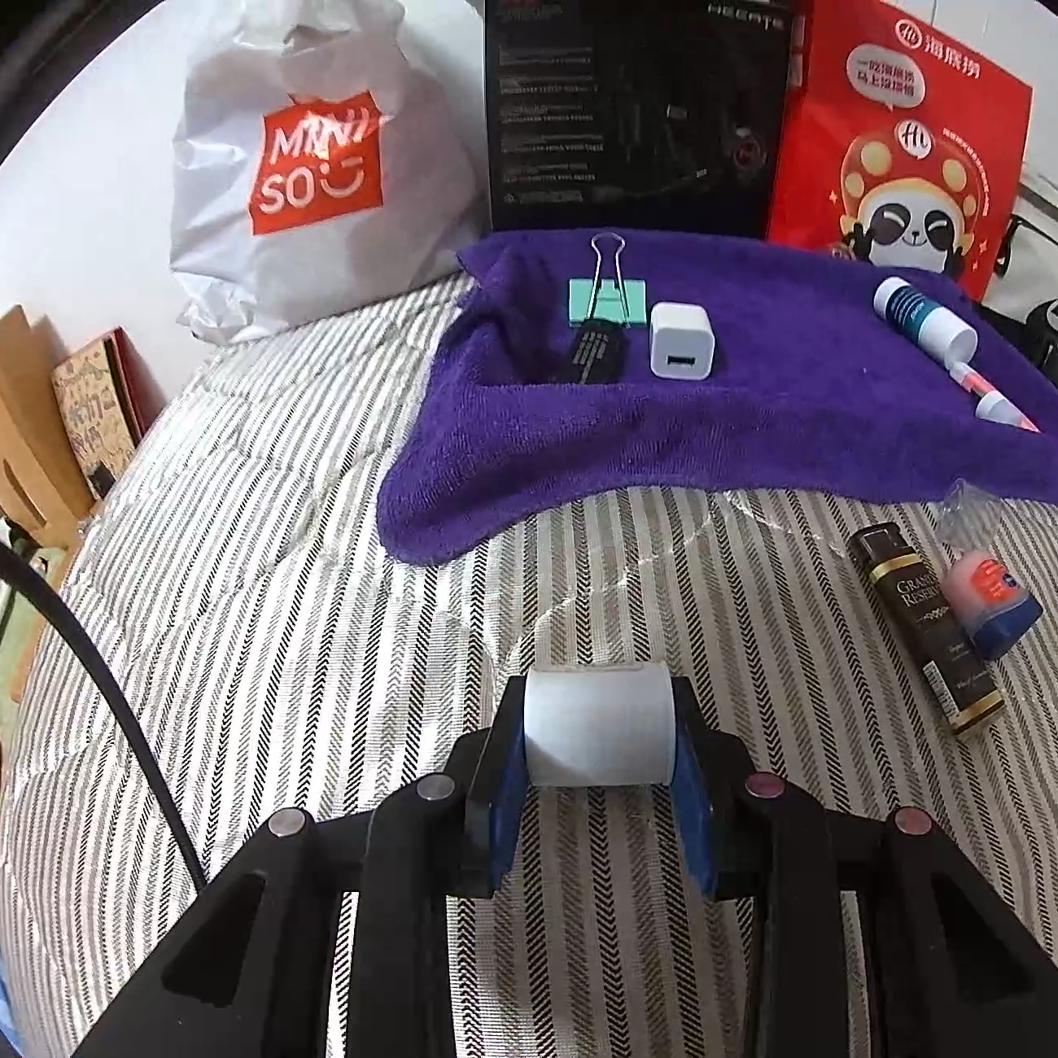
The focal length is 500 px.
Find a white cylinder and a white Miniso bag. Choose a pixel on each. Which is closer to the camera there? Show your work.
White cylinder: pixel (598, 725), depth ~ 9.8 cm
White Miniso bag: pixel (322, 189), depth ~ 19.1 cm
Depths: 9.8 < 19.1
Closer to the camera: white cylinder
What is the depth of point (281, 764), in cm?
11.1
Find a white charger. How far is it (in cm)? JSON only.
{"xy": [679, 328], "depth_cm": 19.5}
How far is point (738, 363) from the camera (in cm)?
22.5
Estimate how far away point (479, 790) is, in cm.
7.8
